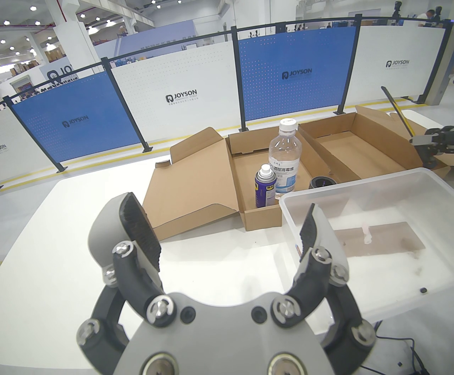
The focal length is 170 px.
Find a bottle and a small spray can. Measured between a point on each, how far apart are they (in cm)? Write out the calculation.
Bottle: at (286, 147), depth: about 31.8 cm
Small spray can: at (265, 177), depth: about 33.2 cm
Gap across the image: about 6.6 cm
Depth gap = 33.2 - 31.8 = 1.4 cm
Distance = sqrt(gap across the image^2 + depth gap^2) = sqrt(6.6^2 + 1.4^2) = 6.7 cm
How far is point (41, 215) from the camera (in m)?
0.528
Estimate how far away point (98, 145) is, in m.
2.442
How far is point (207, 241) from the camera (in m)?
0.372
